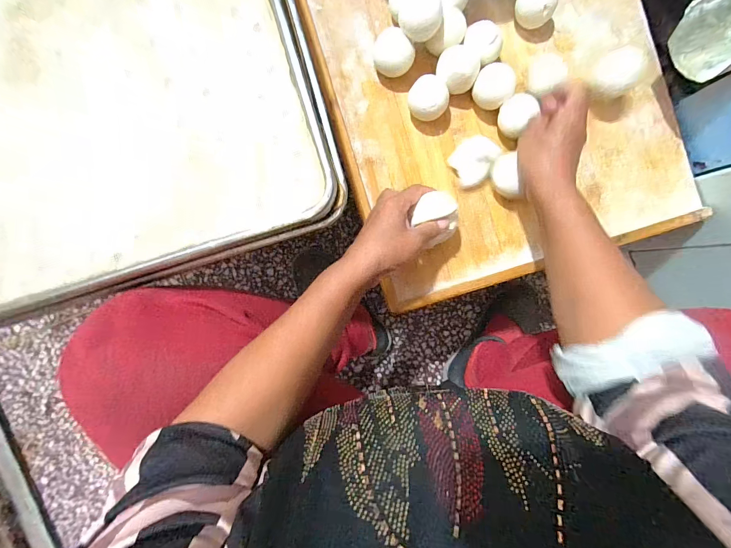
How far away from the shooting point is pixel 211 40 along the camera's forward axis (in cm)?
33.8

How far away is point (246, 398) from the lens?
0.270 m

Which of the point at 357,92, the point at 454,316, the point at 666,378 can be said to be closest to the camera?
the point at 666,378

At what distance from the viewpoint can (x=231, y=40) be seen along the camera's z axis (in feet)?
1.105

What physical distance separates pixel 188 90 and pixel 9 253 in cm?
24.9

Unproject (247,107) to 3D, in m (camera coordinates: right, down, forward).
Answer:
(-0.120, -0.170, 0.341)

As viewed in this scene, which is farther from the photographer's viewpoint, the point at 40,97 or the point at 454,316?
the point at 454,316

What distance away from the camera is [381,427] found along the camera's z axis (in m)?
0.226

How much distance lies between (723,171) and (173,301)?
2.174 feet

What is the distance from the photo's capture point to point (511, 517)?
0.598 feet

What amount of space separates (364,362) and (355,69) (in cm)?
51.2

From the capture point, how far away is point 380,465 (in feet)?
0.664

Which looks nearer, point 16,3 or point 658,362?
point 658,362

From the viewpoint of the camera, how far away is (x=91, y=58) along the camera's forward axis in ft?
1.116

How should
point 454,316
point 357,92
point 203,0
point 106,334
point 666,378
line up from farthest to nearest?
point 454,316 → point 357,92 → point 203,0 → point 106,334 → point 666,378

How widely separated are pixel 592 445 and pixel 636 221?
0.359 metres

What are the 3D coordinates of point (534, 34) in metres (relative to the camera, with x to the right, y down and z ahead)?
(0.220, -0.312, 0.434)

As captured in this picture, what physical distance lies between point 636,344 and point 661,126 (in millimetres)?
348

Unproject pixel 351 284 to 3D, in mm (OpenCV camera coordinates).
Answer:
(-14, 10, 315)

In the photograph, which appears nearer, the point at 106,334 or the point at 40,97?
the point at 106,334

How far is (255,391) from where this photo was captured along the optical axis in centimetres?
27.5

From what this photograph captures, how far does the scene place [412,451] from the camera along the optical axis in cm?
21.4

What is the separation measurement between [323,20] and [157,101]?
0.761 feet
